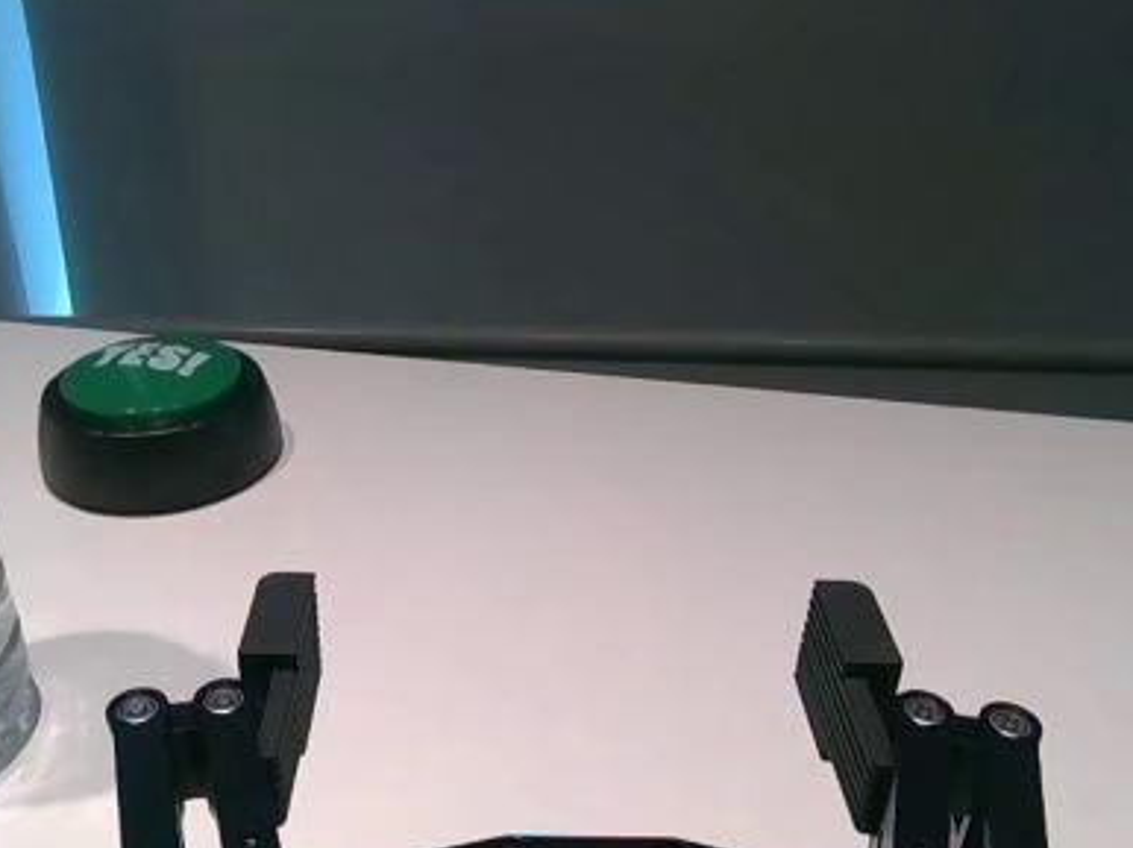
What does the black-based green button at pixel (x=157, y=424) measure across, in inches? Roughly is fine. Approx. 3 inches
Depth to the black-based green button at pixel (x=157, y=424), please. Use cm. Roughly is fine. Approx. 39 centimetres
